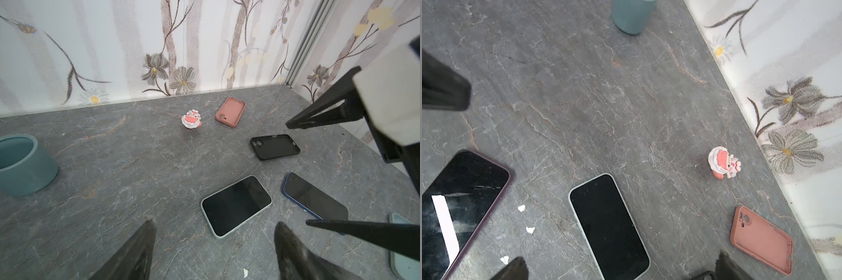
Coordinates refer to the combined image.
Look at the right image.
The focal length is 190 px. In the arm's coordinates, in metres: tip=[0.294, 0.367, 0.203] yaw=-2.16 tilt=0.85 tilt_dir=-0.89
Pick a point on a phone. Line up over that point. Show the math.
Phone: pixel (609, 233)
Going straight down, the gripper lands at: (574, 243)
Offset right in the picture ≈ 0.048 m
Offset up in the picture ≈ 0.013 m
Picture right, in the arm's axes = (cos(yaw), sin(yaw)) = (cos(-2.16), sin(-2.16)) = (-0.556, -0.831)
Picture up, in the arm's axes = (-sin(yaw), cos(yaw)) = (0.831, -0.556)
Move = offset right · picture right + offset up · picture up = 0.048 · (-0.556, -0.831) + 0.013 · (0.831, -0.556) = (-0.016, -0.047) m
Target = tip + move = (0.294, 0.367) + (-0.016, -0.047) = (0.278, 0.320) m
Length of the move = √((-0.016)² + (-0.047)²) = 0.050 m
Lined up already (within 0.02 m)? 0.050 ≥ 0.02, so no
